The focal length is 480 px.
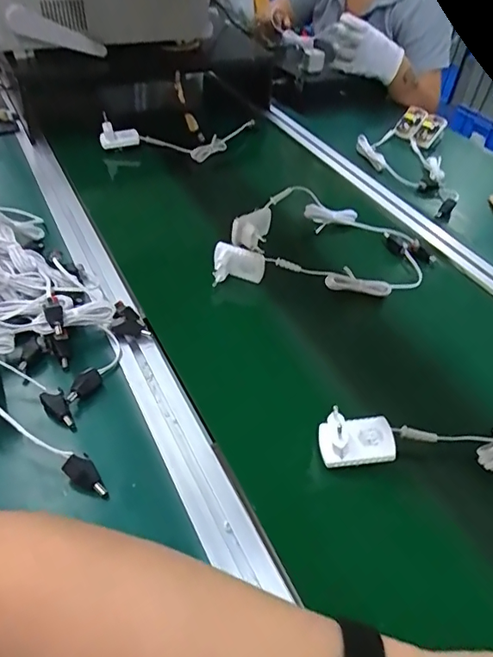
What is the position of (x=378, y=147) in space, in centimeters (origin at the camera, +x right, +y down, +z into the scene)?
(23.6, -32.4, 85.9)

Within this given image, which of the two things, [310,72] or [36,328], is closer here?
[36,328]

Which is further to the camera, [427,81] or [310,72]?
[427,81]

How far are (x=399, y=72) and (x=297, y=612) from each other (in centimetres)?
105.7

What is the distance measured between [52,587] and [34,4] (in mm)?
810

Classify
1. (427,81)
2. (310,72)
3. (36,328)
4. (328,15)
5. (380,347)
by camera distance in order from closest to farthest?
(36,328), (380,347), (310,72), (427,81), (328,15)

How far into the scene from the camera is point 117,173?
2.738ft

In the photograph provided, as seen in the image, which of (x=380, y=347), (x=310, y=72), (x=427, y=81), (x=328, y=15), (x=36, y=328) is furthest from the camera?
(x=328, y=15)

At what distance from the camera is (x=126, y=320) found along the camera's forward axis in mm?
481

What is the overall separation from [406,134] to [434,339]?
19.45 inches

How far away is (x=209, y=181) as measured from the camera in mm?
1009

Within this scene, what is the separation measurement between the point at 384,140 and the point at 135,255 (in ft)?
1.965

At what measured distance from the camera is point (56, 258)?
0.531 metres

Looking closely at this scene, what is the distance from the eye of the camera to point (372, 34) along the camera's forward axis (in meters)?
0.961

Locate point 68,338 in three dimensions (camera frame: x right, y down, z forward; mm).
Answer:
(-176, 10, 477)

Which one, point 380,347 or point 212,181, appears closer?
point 380,347

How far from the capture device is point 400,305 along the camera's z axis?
1.942 ft

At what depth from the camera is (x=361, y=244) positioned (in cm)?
65.9

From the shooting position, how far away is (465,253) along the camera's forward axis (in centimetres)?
64.6

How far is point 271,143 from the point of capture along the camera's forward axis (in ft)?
3.381

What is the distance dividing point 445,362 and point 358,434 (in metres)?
0.263

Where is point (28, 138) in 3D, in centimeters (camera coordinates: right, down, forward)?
(-35.6, -31.0, 78.5)

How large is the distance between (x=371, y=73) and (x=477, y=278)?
22.82 inches
